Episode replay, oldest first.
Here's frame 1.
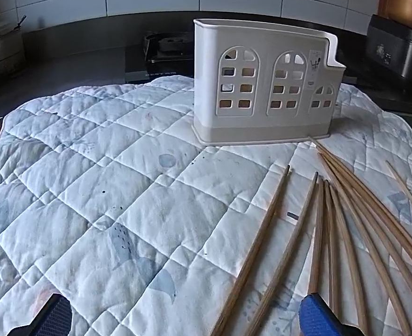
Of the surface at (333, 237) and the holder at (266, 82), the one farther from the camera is the holder at (266, 82).
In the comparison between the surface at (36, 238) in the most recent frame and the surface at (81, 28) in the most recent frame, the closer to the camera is the surface at (36, 238) in the most recent frame.
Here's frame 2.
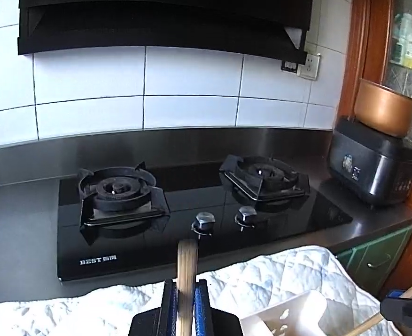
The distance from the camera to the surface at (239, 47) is 84cm.
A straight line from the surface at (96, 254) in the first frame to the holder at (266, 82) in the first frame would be 25cm long.
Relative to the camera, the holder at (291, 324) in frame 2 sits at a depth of 27cm.
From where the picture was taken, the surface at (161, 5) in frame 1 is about 92cm away.
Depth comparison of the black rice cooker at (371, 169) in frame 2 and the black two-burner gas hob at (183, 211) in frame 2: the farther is the black rice cooker.
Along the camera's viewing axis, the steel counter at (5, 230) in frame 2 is 54cm out.
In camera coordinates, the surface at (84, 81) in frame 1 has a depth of 63cm.
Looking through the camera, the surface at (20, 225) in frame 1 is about 23cm away.
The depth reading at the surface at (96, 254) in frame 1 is 21cm.
